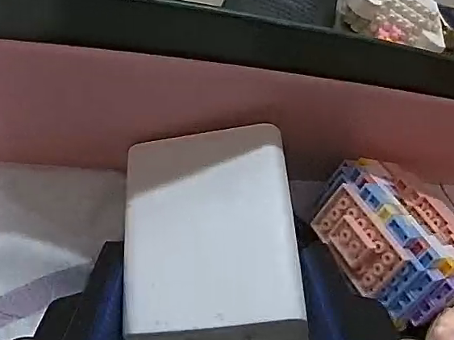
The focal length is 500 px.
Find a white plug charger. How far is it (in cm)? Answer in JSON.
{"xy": [211, 237], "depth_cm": 10.4}
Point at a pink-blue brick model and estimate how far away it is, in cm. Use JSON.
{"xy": [392, 245], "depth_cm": 11.2}
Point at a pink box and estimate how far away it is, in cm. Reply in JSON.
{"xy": [143, 100], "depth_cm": 11.2}
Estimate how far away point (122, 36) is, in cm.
9.7
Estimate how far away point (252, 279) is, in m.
0.097
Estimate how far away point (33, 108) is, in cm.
10.8
